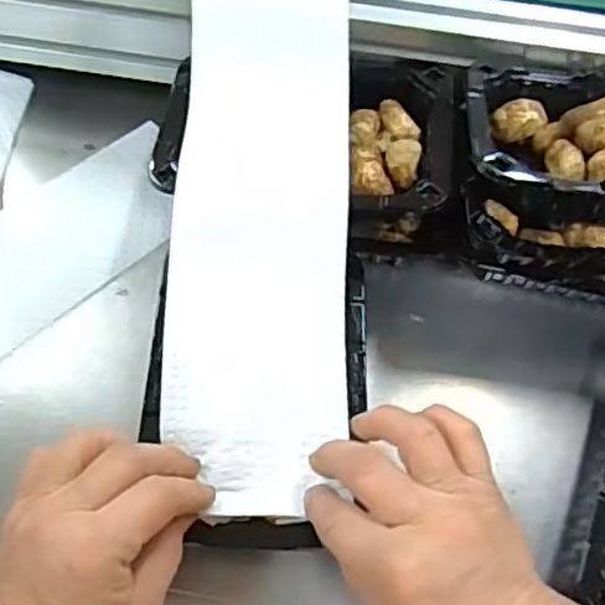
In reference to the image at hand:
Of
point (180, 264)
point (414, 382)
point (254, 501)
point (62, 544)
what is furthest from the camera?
point (414, 382)

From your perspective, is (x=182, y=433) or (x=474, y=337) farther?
(x=474, y=337)

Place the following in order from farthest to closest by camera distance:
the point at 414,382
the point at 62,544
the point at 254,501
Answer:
the point at 414,382
the point at 254,501
the point at 62,544

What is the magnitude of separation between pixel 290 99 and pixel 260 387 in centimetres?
19.3

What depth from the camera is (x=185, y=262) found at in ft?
1.36

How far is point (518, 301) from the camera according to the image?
494 mm

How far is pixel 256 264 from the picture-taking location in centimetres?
42.3

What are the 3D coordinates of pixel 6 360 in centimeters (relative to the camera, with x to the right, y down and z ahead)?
(-18.8, 3.7, 45.0)

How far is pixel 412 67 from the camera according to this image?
486mm

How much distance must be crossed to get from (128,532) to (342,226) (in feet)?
0.70

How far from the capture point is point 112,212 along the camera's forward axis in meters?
0.52

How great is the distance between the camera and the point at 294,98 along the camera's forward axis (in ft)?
1.52

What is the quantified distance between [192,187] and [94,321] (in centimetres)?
11.8

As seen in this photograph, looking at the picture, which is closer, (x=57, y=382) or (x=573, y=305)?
(x=57, y=382)

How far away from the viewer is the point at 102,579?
11.71 inches

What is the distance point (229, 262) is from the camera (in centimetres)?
42.1

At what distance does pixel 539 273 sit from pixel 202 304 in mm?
220

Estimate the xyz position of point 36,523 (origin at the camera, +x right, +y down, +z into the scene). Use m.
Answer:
(-0.114, 0.095, 0.304)

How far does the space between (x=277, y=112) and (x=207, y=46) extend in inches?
2.62

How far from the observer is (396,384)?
0.47m

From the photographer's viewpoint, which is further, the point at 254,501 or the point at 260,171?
the point at 260,171

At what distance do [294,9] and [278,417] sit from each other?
0.27 metres

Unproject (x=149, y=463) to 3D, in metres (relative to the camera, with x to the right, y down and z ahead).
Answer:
(-0.073, 0.077, 0.339)
